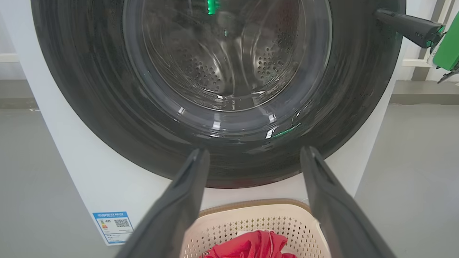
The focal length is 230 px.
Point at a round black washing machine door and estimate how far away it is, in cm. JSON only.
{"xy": [77, 57], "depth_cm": 29.9}
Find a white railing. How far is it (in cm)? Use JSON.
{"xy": [415, 63], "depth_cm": 140.2}
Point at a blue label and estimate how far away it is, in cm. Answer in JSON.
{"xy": [113, 225], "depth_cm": 50.6}
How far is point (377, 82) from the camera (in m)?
0.364
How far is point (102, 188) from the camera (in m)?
0.447
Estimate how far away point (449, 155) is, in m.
0.997
